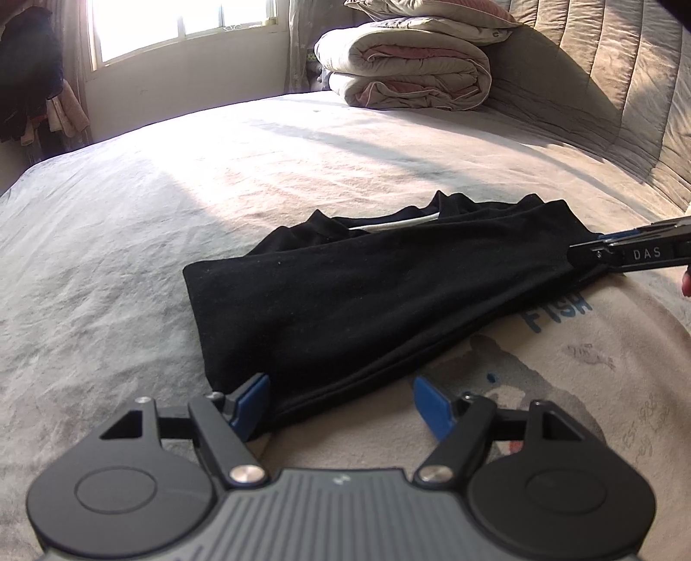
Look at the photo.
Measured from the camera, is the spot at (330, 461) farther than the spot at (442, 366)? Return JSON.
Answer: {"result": false}
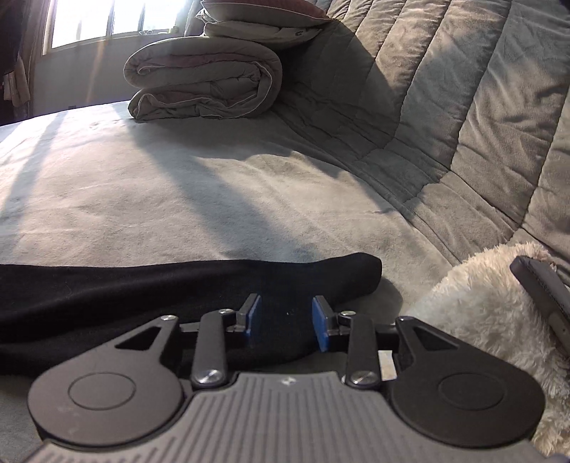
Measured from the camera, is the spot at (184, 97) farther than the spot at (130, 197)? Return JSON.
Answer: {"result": true}
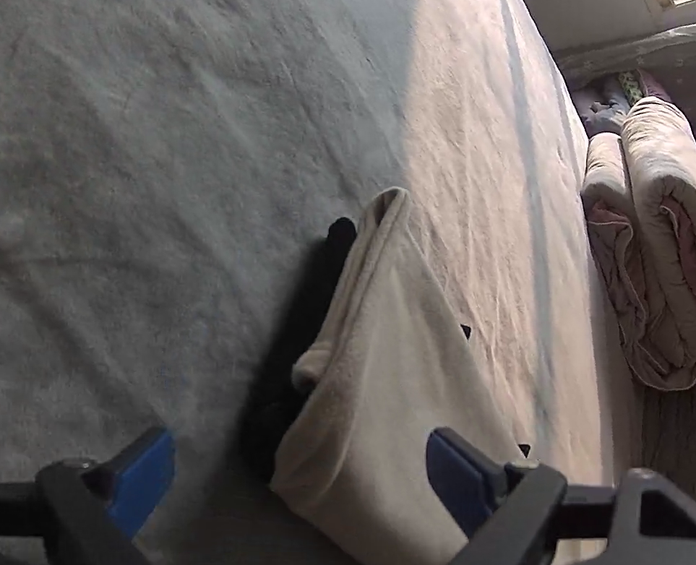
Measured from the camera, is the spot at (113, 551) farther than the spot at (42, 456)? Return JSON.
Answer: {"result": false}
